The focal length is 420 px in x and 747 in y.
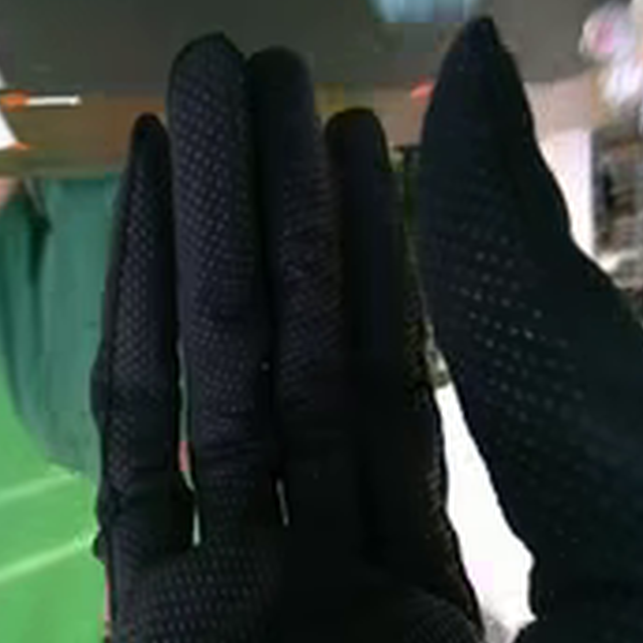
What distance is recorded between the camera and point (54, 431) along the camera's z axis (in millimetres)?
697

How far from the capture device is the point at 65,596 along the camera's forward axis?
44.14 inches

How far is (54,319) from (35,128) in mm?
518

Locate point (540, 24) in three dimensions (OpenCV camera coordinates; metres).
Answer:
(0.134, -0.103, 0.275)

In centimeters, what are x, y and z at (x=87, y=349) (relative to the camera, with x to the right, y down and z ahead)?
(-39.0, 2.6, 67.4)

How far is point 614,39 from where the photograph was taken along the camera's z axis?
0.251 meters

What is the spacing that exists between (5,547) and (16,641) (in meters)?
0.151

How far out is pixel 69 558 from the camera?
1.125 meters

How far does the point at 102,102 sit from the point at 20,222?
1.883 ft

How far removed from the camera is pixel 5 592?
41.28 inches

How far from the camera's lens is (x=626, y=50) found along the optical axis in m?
0.252

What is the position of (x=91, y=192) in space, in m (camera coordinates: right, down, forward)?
(-0.373, -0.118, 0.660)

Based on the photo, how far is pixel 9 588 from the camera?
1054 millimetres

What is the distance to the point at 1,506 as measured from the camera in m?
1.045

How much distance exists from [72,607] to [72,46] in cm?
124.2

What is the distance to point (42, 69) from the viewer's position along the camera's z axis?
19.2 cm
